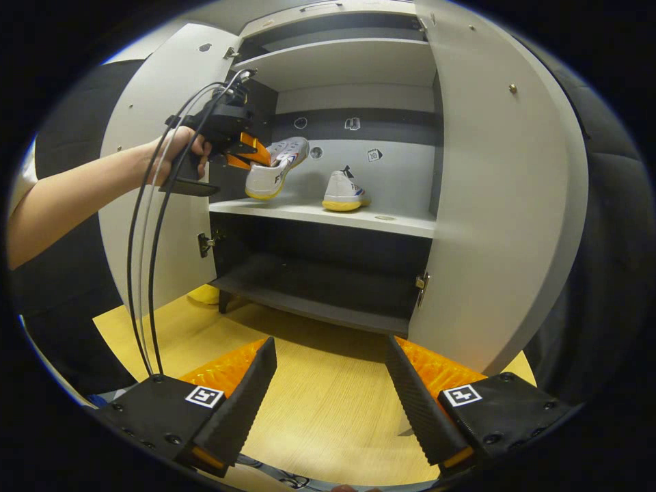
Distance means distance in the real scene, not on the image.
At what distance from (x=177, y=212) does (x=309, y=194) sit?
37.2 cm

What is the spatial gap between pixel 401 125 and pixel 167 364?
0.85m

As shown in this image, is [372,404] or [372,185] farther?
[372,185]

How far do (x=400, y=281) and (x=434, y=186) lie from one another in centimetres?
28.5

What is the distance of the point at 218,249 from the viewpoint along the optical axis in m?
0.48

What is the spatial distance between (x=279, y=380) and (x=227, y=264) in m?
0.34

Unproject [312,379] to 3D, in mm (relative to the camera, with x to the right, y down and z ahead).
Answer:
(-29, 276, 329)

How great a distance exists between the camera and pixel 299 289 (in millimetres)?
464

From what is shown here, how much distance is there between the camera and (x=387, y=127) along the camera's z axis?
490 mm

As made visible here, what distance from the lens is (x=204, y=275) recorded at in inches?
17.48

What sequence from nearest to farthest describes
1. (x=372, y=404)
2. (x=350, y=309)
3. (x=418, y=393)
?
(x=418, y=393) → (x=372, y=404) → (x=350, y=309)

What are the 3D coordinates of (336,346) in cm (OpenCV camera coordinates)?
(1.8, 24.4, 42.4)

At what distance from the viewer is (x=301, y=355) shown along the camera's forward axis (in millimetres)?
391

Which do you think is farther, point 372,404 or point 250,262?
point 250,262

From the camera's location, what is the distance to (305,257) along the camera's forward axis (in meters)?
0.64

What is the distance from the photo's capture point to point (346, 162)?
556 millimetres

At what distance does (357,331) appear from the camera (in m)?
0.48
